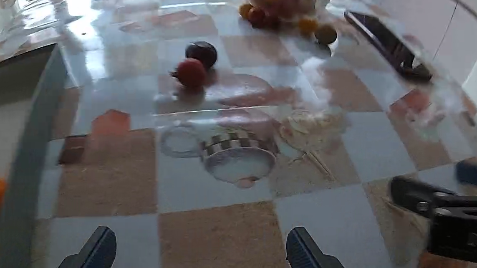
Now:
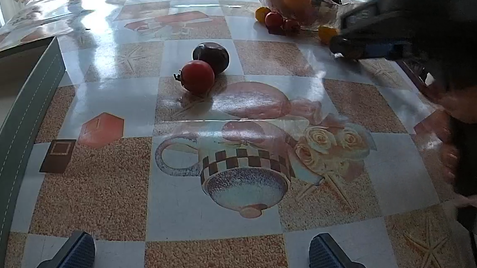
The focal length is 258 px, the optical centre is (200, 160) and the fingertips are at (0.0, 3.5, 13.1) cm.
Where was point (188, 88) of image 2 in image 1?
[183, 83]
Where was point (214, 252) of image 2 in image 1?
[216, 218]
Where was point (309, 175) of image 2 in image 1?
[293, 151]
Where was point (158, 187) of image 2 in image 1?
[165, 168]
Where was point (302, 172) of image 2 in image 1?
[286, 149]
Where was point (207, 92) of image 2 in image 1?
[200, 85]
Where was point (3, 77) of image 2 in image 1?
[5, 84]
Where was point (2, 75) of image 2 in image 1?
[4, 83]
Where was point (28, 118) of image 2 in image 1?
[42, 119]
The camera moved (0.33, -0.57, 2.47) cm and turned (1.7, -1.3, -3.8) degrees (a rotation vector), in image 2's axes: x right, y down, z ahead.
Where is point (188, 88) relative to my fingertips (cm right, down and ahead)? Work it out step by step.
In image 1: (183, 83)
Lens distortion: small
With the camera's turn undone = (183, 83) rotated by (-1.7, 1.3, 3.8) degrees = (194, 91)
Disparity in x = 194 - 188 = 6 px, too small to triangulate
Depth ~ 16.9 cm
Right of the camera ~ -0.8 cm
Down from the camera ~ -4.9 cm
Offset = (right, down, depth) - fingertips = (-0.8, -4.9, 16.9) - (0.0, 3.5, 13.1) = (-0.8, -8.4, 3.8) cm
Would the fingertips close on that exact spot? no
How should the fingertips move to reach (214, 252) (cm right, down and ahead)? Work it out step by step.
In image 1: (216, 218)
Lens distortion: too large to triangulate
Depth ~ 11.1 cm
Right of the camera = (x - centre x) * depth / focal length = (214 - 200) * 11.1 / 258 = 0.6 cm
Down from the camera = (y - centre y) * depth / focal length = (252 - 160) * 11.1 / 258 = 4.0 cm
Offset = (right, down, depth) - fingertips = (0.6, 4.0, 11.1) - (0.0, 3.5, 13.1) = (0.6, 0.5, -2.0) cm
Would the fingertips close on that exact spot? yes
